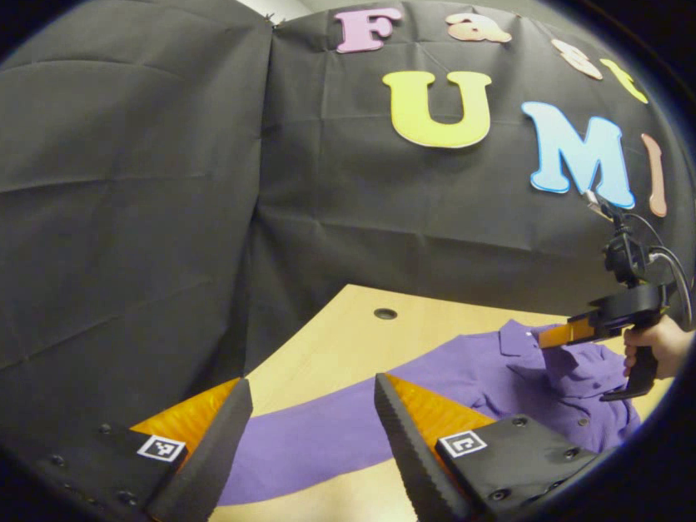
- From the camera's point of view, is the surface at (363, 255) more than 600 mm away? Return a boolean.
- true
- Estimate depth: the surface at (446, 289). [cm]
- 77.4 cm or so.
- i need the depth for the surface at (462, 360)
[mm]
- 438 mm.
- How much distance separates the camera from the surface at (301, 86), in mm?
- I'd estimate 828 mm.
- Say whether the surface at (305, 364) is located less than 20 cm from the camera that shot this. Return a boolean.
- false
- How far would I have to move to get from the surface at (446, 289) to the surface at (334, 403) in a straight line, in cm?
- Around 56.6 cm, point to point.
